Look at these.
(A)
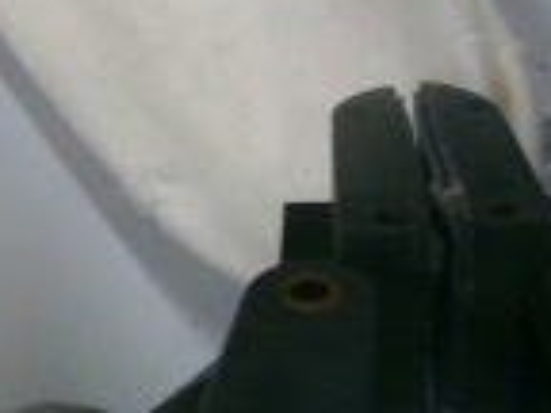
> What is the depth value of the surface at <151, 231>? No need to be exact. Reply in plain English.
It's roughly 156 mm from the lens.
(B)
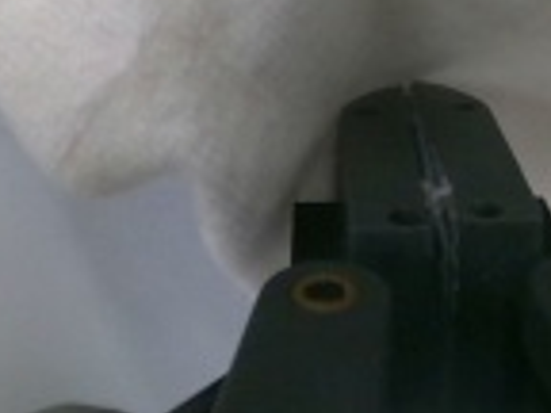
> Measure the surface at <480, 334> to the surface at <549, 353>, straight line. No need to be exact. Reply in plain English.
It's about 11 mm.
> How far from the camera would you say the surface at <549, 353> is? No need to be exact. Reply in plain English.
That's 62 mm.
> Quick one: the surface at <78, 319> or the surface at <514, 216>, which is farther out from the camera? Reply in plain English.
The surface at <78, 319> is farther.
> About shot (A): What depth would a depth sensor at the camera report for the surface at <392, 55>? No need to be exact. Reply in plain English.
It's roughly 115 mm from the lens.
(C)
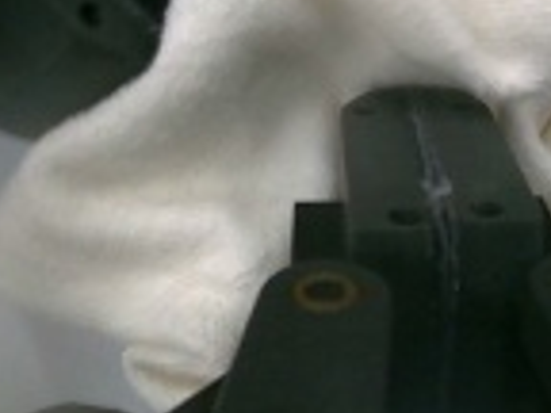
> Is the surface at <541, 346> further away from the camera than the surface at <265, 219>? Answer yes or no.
no
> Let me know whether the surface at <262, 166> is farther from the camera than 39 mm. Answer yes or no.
yes
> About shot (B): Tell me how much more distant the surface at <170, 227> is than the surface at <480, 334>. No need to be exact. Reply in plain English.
It's 55 mm farther away.
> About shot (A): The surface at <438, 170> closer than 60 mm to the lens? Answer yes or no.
no
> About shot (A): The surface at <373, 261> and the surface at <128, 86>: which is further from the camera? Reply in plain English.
The farther one is the surface at <128, 86>.
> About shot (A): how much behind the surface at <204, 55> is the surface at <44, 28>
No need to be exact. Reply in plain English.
My estimate is 21 mm.
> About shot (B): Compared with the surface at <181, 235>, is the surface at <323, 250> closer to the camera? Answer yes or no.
yes
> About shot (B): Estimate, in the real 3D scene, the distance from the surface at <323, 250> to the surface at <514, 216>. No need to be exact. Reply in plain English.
Around 18 mm.
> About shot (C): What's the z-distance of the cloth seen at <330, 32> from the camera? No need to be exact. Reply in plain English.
Close to 78 mm.
